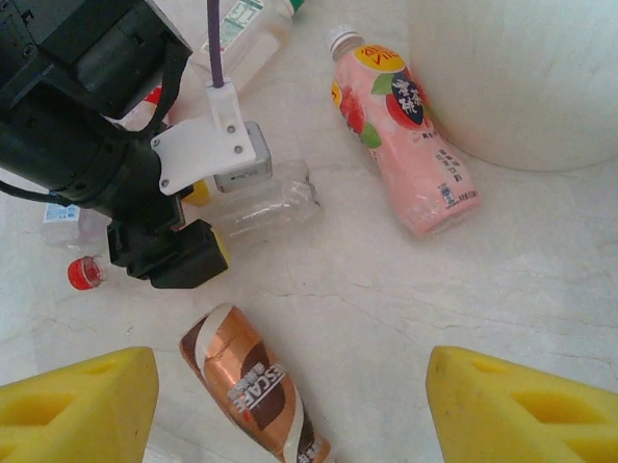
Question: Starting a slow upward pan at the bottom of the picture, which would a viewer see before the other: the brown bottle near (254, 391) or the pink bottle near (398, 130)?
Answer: the brown bottle

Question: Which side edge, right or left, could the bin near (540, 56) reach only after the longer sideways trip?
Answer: left

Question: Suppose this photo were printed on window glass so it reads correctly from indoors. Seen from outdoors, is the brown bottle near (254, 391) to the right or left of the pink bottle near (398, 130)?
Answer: right

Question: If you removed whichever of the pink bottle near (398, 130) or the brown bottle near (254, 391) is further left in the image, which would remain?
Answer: the pink bottle

